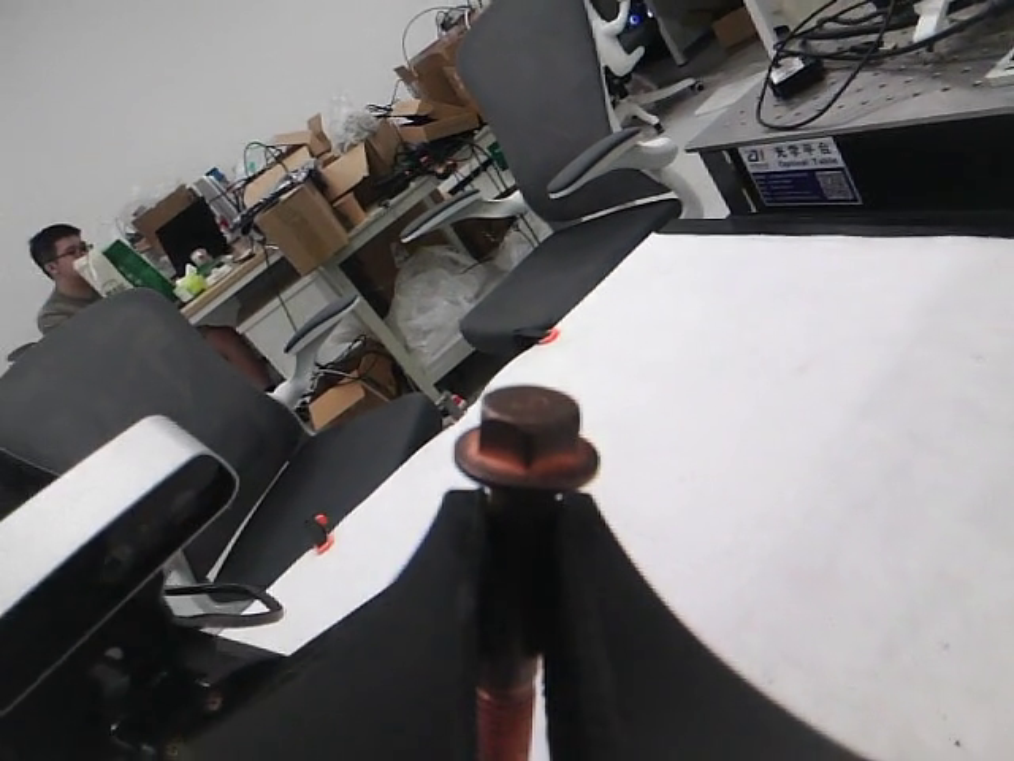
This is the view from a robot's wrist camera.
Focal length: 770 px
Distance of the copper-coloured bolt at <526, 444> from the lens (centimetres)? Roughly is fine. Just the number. 10
